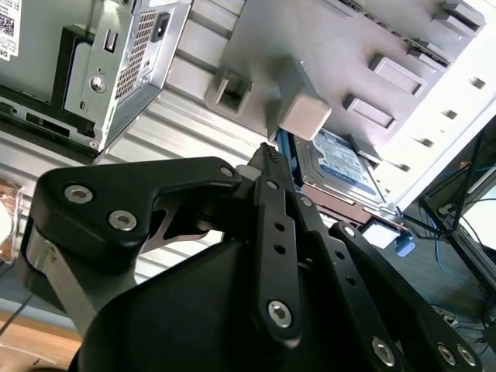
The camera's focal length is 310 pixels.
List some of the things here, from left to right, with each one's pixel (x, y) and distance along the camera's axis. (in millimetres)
1. gray metal panel: [43, 22], 170 mm
2. silver metal computer case: [74, 74], 174 mm
3. gray metal panel: [335, 52], 314 mm

